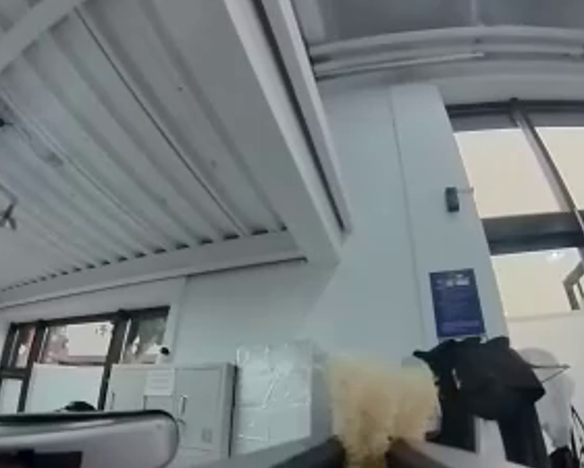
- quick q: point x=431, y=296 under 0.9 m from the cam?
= nope
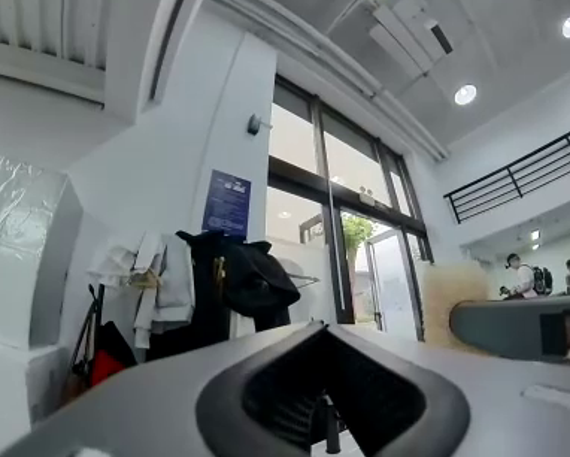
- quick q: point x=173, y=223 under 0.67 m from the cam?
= nope
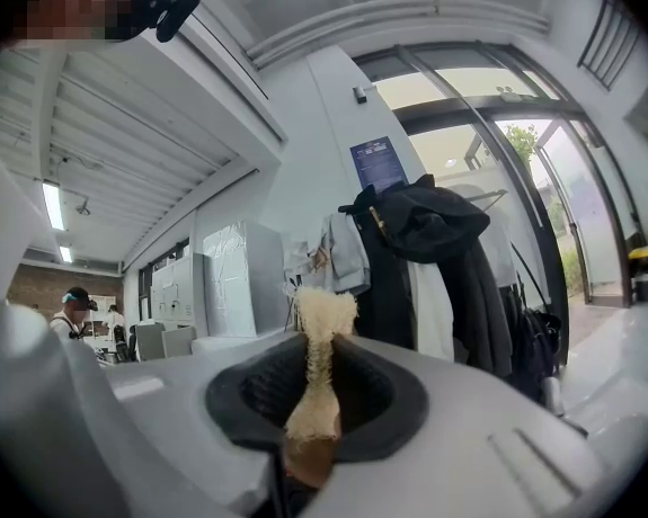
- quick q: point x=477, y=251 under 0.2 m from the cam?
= nope
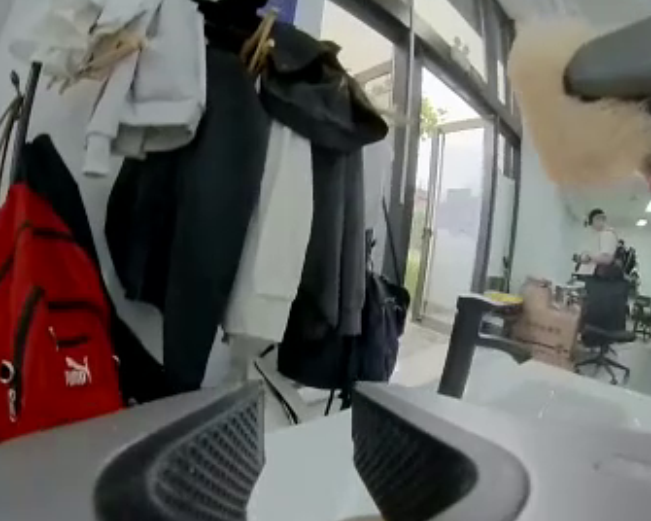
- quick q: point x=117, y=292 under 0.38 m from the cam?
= nope
